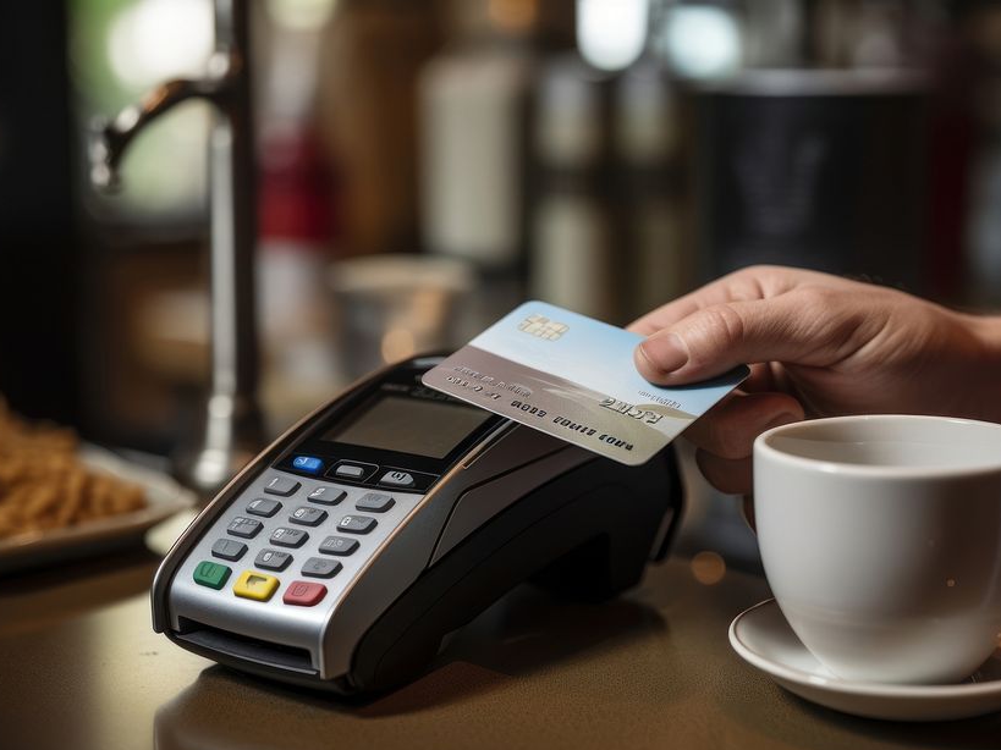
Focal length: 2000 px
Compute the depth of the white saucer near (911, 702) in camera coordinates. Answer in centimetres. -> 55.7
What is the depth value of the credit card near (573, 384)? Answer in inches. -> 24.9
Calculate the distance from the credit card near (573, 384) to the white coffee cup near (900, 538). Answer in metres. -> 0.130
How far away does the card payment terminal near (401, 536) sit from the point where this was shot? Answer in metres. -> 0.599
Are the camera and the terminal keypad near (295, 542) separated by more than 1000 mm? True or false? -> false
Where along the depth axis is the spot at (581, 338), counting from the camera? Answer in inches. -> 25.9
